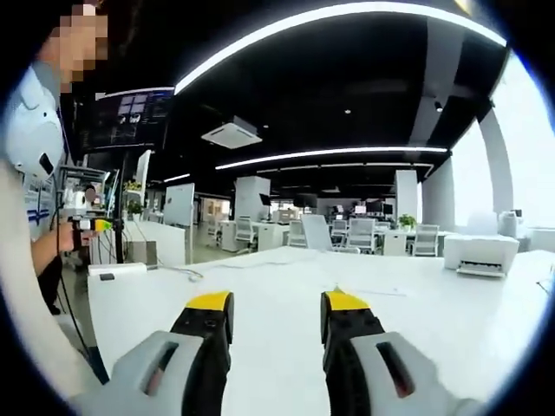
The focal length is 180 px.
<question>For this image, is the camera closer to pixel (206, 214) or not, when compared with pixel (160, 109)?</question>
<answer>no</answer>
<question>Range to pixel (380, 148)? Reply in plain English.</question>
<answer>Judging by eye, pixel (380, 148) is 3.44 meters from the camera.</answer>
<question>how far apart pixel (380, 148) and pixel (160, 109)
Reply in plain English.</question>
<answer>Taking depth into account, pixel (380, 148) and pixel (160, 109) are 4.10 meters apart.</answer>
<question>distance camera pixel (369, 113)
Reply in plain English.</question>
<answer>Pixel (369, 113) sits 2.60 meters from the camera.</answer>
<question>How far does pixel (335, 99) lie from the point of view of this shot? Reply in plain English.</question>
<answer>Looking through the camera, pixel (335, 99) is about 2.41 meters away.</answer>
